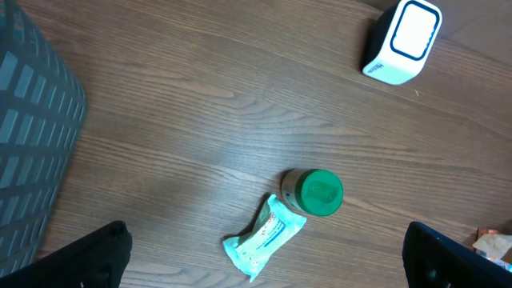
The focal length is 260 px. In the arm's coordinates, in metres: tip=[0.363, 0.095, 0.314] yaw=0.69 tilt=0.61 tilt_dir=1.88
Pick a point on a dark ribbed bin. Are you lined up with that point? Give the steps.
Dark ribbed bin: at (43, 109)
Spot straight below the gripper: (203, 186)
Gap right in the picture ≈ -0.165 m
Gap up in the picture ≈ 0.082 m
Picture right, in the arm's axes = (cos(yaw), sin(yaw)) = (cos(0.69), sin(0.69)) = (0.771, 0.637)
Picture up, in the arm's axes = (-sin(yaw), cos(yaw)) = (-0.637, 0.771)
Move = gap right * picture right + gap up * picture up = -0.165 * (0.771, 0.637) + 0.082 * (-0.637, 0.771) = (-0.179, -0.042) m
Goal = tip + move = (0.363, 0.095) + (-0.179, -0.042) = (0.184, 0.053) m
Length of the move = sqrt((-0.179)^2 + (-0.042)^2) = 0.184 m
Lined up (within 0.02 m)? 0.184 >= 0.02, so no
